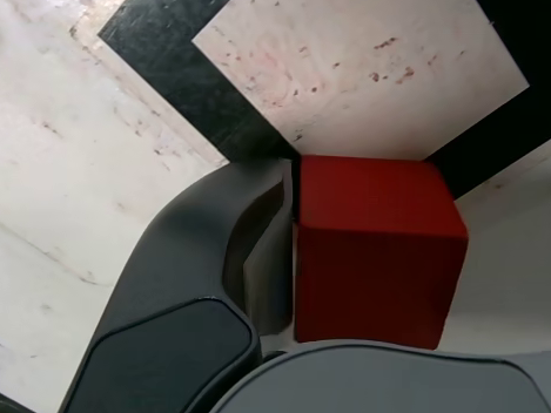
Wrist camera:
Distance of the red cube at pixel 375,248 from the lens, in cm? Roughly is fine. 11cm
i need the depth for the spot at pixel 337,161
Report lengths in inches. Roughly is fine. 5in
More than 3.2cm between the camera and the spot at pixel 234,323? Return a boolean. true
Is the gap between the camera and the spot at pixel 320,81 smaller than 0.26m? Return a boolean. true
